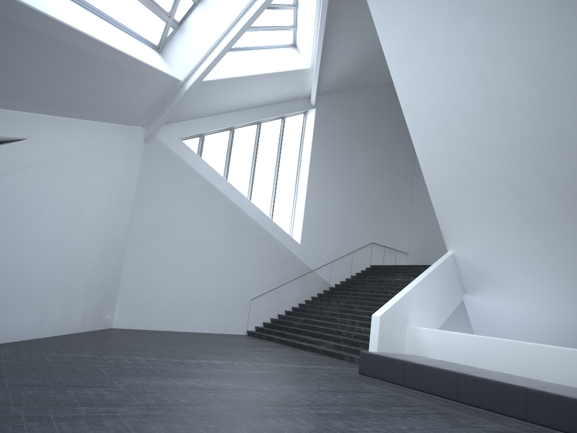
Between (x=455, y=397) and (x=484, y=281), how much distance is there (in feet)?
33.8

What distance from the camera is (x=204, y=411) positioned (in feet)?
18.4

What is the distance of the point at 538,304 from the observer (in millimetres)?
15470

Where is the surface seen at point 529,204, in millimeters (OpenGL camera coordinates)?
(6163, 296, -12784)

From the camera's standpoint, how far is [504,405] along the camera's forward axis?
6932 millimetres

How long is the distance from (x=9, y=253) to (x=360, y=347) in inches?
357

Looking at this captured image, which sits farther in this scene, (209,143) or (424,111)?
(209,143)

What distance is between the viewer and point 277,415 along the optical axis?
5812 mm

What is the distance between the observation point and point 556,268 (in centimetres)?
1364

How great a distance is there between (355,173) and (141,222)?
448 inches

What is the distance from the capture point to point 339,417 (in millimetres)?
6127

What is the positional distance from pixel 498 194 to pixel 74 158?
34.9 ft

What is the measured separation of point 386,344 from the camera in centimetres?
1272

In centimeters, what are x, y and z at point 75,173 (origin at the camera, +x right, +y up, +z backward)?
(-463, 94, -1086)

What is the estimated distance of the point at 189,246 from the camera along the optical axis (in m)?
16.3

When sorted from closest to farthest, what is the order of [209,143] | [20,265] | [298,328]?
[20,265]
[298,328]
[209,143]

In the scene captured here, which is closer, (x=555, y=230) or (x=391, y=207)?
(x=555, y=230)

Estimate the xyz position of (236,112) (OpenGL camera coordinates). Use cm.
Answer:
(-186, 375, -1800)

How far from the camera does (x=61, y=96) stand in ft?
31.4

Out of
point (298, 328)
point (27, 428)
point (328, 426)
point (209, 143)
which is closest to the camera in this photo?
point (27, 428)

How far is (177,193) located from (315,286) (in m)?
7.70

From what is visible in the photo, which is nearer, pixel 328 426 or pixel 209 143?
pixel 328 426

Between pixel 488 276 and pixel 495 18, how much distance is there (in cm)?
933
